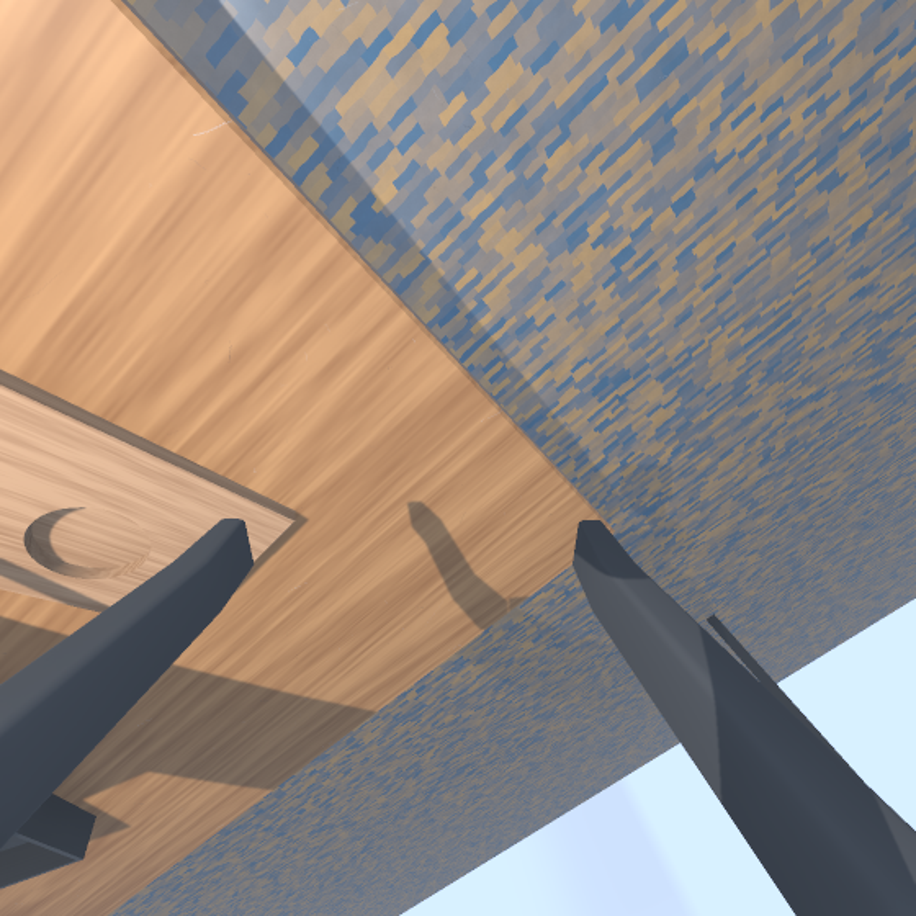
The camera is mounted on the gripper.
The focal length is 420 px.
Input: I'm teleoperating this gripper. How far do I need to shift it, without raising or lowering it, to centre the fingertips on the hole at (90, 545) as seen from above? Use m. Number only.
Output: 0.14
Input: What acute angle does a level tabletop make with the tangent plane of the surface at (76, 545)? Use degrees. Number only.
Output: 0
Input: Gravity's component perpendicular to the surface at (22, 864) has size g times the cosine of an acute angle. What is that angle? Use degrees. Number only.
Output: 90
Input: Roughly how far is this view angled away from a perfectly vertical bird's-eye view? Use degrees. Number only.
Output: 40
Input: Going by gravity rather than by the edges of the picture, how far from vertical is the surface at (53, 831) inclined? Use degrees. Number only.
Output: 0
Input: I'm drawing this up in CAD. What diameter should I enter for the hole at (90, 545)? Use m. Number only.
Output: 0.04
